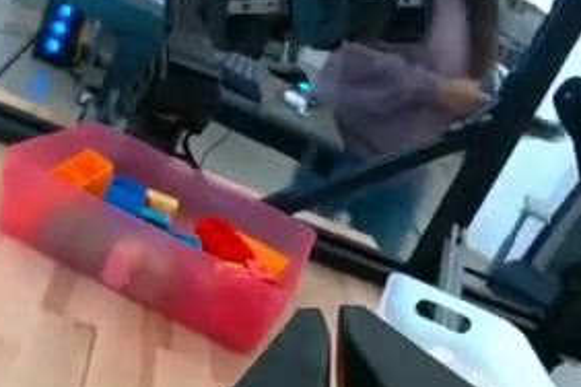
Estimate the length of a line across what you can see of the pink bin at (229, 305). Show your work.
Physical size ~ 24.3 cm
Opposite edges: (7, 156), (289, 297)
Size in the image = sqrt((289 - 7)**2 + (297 - 156)**2) = 315 px
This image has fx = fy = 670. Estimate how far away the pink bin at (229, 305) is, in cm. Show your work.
Depth = focal length * physical size / size in the image = 670 * 24.3 / 315 = 51.7 cm
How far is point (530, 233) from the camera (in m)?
2.601
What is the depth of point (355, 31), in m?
0.469
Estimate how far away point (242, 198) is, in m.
0.687
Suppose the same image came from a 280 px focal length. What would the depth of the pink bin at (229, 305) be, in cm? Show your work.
Depth = focal length * physical size / size in the image = 280 * 24.3 / 315 = 21.6 cm
